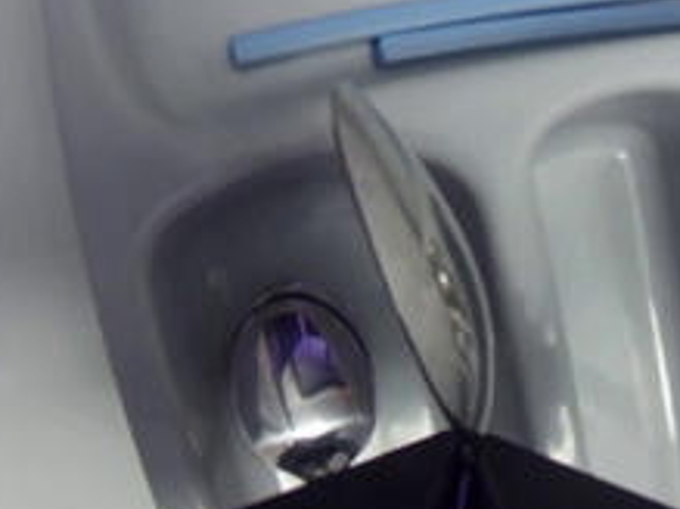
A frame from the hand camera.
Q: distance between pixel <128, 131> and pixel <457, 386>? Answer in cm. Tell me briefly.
Roughly 6.7 centimeters in a straight line.

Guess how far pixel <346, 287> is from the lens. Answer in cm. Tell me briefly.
It's 14.3 centimeters away.

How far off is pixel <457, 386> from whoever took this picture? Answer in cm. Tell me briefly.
The depth is 9.7 centimeters.

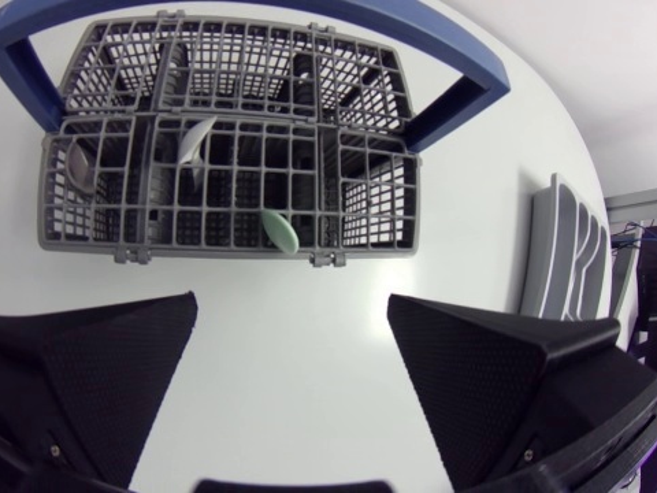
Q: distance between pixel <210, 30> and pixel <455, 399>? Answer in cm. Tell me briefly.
Roughly 21.2 centimeters in a straight line.

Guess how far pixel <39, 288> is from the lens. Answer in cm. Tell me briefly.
It's 19.0 centimeters away.

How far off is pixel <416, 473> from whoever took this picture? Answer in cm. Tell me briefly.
The depth is 32.7 centimeters.

